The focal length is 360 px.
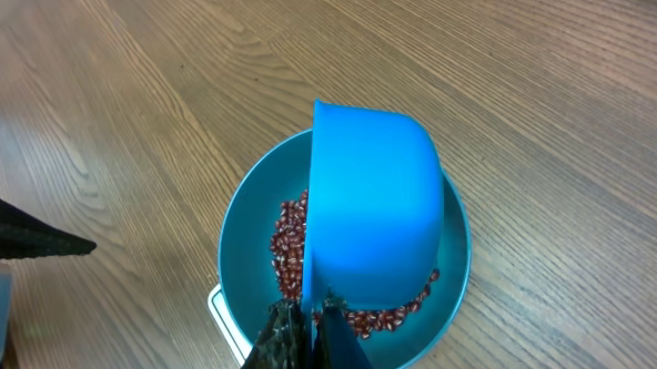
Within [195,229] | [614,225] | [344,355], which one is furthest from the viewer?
[195,229]

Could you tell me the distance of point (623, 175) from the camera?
0.937ft

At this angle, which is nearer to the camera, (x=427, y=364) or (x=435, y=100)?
(x=427, y=364)

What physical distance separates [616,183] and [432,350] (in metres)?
0.194

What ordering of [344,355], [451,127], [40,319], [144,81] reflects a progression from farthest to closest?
[144,81], [40,319], [451,127], [344,355]

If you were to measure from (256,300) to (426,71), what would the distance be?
10.68 inches

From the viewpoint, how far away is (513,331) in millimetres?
273

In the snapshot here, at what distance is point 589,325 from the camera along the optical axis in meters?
0.261

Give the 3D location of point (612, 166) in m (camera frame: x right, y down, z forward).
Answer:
(0.224, -0.014, 0.290)

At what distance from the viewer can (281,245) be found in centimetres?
29.4

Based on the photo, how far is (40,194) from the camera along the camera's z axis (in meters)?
0.485

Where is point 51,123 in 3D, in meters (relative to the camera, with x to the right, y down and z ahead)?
(-0.420, -0.093, 0.528)

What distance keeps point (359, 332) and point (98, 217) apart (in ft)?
1.185

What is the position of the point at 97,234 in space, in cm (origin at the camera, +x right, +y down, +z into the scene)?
(-28.4, 6.1, 42.9)

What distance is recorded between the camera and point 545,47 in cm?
33.8

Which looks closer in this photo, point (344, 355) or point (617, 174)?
point (344, 355)

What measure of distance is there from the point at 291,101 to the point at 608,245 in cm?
31.6

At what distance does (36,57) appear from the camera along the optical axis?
60.1 centimetres

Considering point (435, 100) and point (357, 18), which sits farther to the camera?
point (357, 18)

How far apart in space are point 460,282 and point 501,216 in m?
0.120

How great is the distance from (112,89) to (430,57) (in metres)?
0.438

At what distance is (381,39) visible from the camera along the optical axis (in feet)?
1.296

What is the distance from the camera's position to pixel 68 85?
545 millimetres
